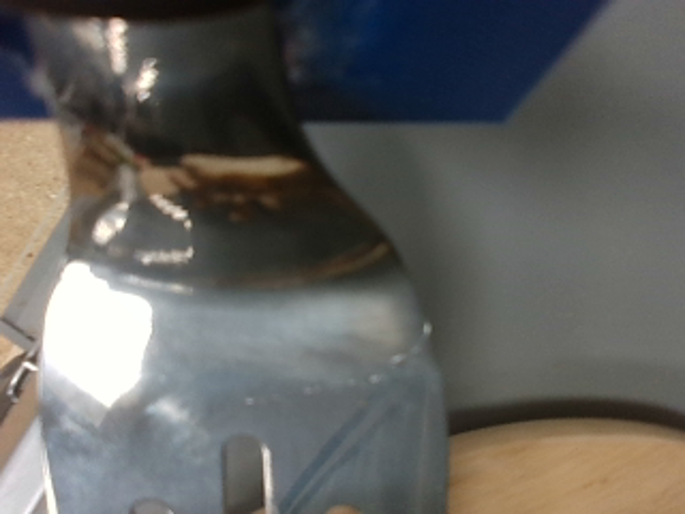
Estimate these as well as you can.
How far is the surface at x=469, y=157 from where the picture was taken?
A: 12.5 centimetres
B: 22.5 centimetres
A
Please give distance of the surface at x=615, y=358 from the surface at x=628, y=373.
0.4 centimetres
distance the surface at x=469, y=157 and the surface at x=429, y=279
2.5 centimetres
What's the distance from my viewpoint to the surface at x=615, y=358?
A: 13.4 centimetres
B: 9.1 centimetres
A
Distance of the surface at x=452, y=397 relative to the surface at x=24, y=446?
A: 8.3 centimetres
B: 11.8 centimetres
A
